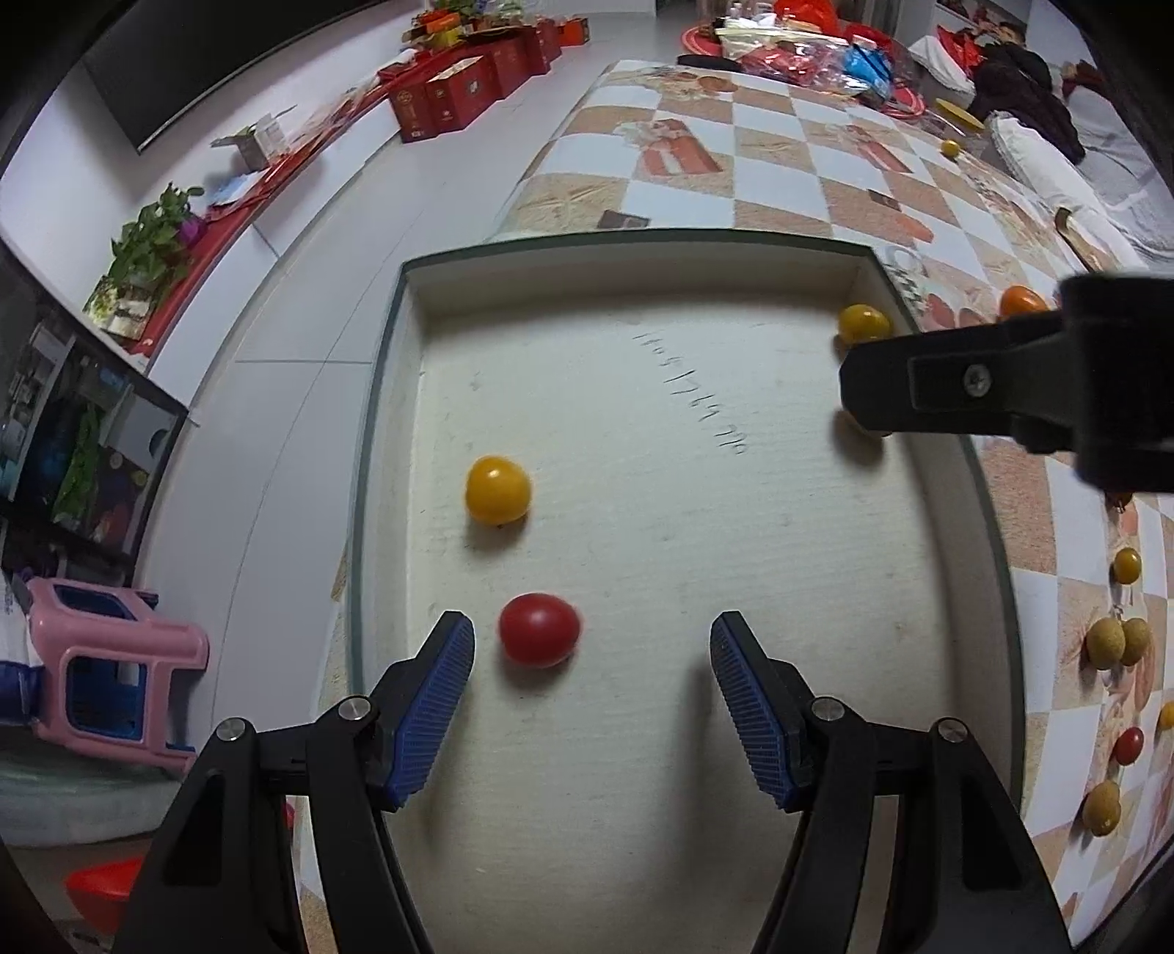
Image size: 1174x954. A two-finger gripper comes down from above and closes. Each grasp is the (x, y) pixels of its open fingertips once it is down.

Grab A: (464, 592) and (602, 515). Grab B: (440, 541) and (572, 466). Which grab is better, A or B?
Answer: B

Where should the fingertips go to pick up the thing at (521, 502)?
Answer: [[448, 536], [557, 465]]

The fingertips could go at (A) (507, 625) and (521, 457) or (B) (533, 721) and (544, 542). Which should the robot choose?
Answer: B

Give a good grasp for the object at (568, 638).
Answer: [[475, 628], [616, 632]]

